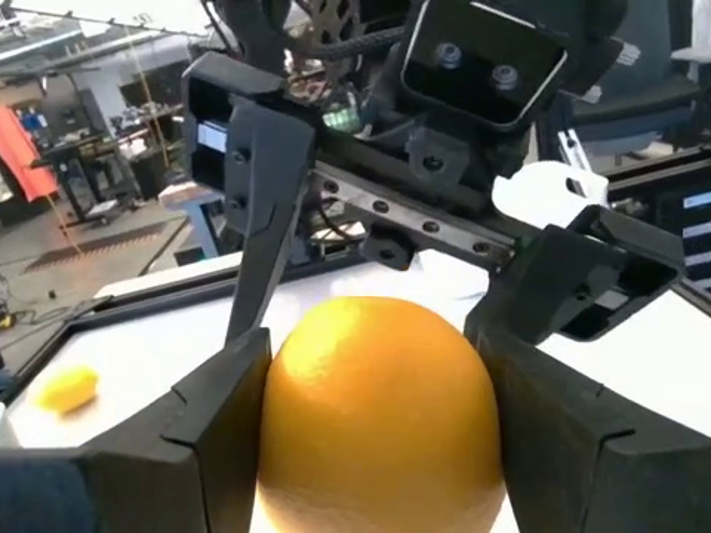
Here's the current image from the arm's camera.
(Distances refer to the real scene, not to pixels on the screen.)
- line length point (95, 247) to point (699, 236): 182 inches
- distance from point (571, 483) to point (208, 308): 25 inches
- point (572, 185) or point (234, 492) in front: point (234, 492)
- distance camera to point (95, 247): 169 inches
- point (208, 308) vs point (571, 483) farther: point (208, 308)
- point (699, 236) depth estimate: 26 inches
- viewer distance to point (362, 382): 3 inches
